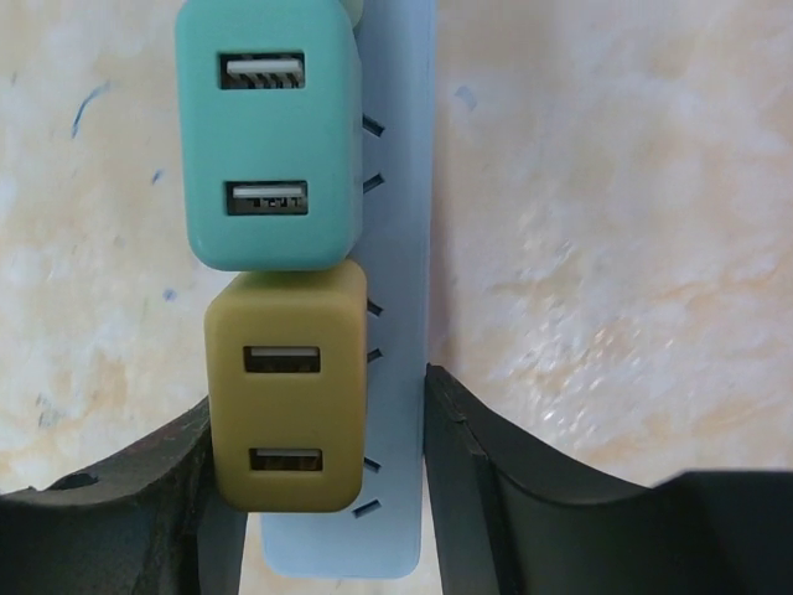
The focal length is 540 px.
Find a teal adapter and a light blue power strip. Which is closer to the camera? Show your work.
Teal adapter: pixel (267, 56), depth ≈ 7.7 cm
Light blue power strip: pixel (358, 542), depth ≈ 14.4 cm
Compare the depths: 7.7 < 14.4
Answer: teal adapter
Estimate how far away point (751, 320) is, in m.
0.150
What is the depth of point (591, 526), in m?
0.046
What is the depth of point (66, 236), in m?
0.162
